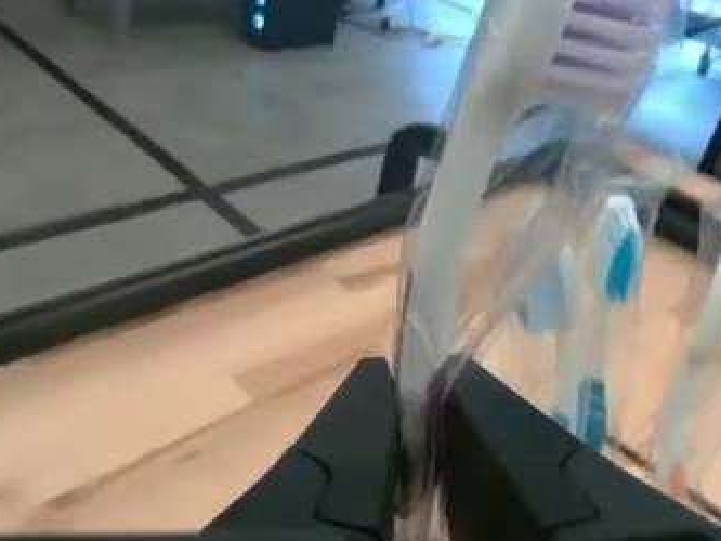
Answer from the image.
So how far away from us is the point at 267,375 in this picture? A rough figure will do.
Answer:
0.4 m.
Next: depth of the point at 150,102 minus depth of the point at 87,206. A rough figure will do.
Answer:
Looks like 0.7 m.
distance from camera to the point at 185,159? A rough figure will do.
Answer:
The camera is 2.4 m from the point at 185,159.
What distance separates the point at 105,345 from the camera? A rough figure will do.
Answer:
It's roughly 0.4 m from the lens.
what depth is the point at 265,83 at
A rough figure will do.
Answer:
Somewhere near 3.2 m.
